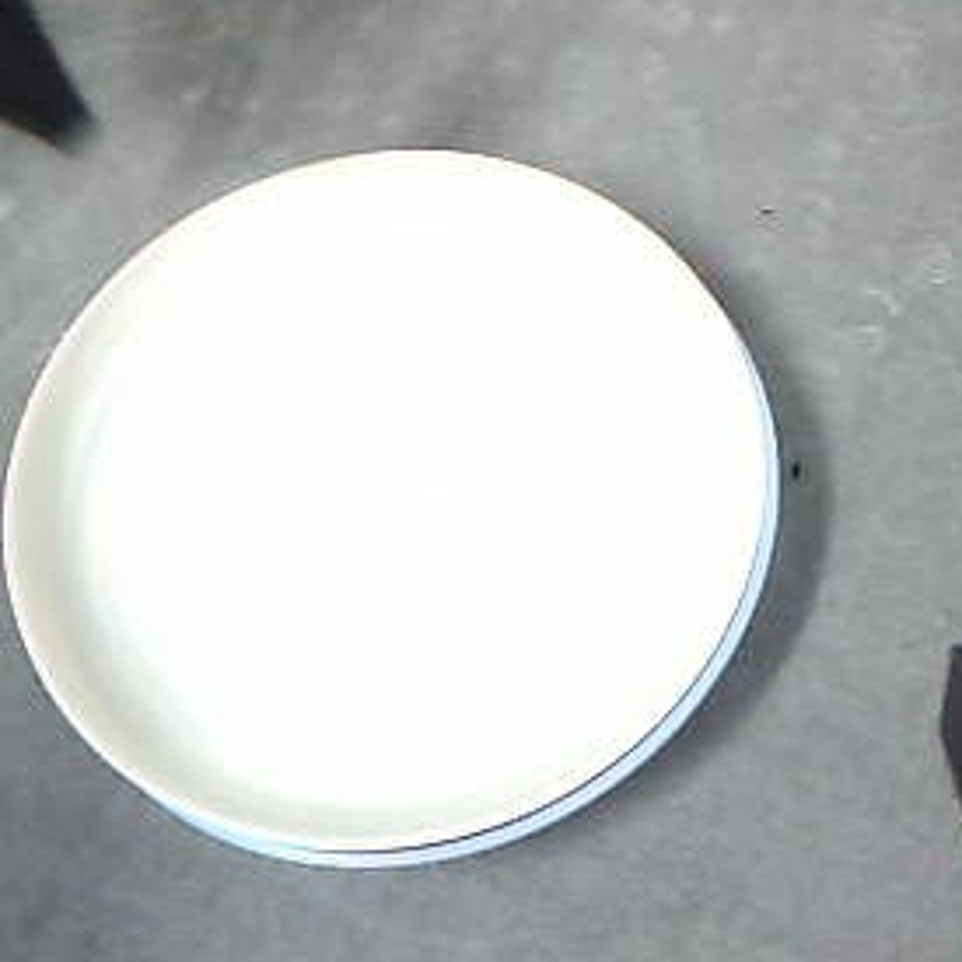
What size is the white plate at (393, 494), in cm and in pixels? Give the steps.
True size ≈ 20.0 cm
Edge pixels: (123, 773), (657, 239)
Size in pixels = √((657 − 123)² + (773 − 239)²) = 755 px
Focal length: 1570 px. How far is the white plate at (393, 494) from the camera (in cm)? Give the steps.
Distance = focal length × true size / size in pixels = 1570 × 20.0 / 755 = 41.6 cm
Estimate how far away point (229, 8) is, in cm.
58.2
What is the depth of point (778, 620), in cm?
39.5
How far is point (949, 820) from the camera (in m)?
0.358
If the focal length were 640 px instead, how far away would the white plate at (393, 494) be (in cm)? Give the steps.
Distance = focal length × true size / size in pixels = 640 × 20.0 / 755 = 17.0 cm
